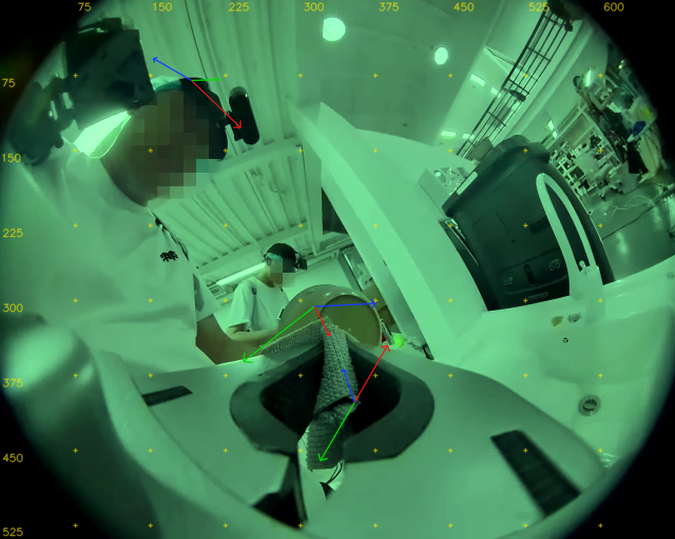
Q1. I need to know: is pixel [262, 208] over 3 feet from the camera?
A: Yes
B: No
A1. A

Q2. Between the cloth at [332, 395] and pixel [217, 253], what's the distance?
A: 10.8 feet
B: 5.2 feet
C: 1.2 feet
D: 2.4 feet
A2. A

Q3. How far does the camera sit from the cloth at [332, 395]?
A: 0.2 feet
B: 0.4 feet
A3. A

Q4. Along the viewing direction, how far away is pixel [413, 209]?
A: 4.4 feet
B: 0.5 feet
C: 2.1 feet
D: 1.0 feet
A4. C

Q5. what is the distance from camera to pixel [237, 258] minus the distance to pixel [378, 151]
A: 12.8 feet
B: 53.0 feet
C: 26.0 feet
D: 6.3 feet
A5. D

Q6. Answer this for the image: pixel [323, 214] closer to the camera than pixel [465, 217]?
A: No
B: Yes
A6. A

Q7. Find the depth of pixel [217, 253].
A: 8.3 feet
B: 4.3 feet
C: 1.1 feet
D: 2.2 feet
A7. A

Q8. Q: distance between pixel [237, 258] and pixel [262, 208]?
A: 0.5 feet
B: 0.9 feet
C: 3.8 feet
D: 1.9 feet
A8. C

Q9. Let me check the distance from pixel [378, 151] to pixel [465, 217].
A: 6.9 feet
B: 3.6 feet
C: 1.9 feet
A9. C

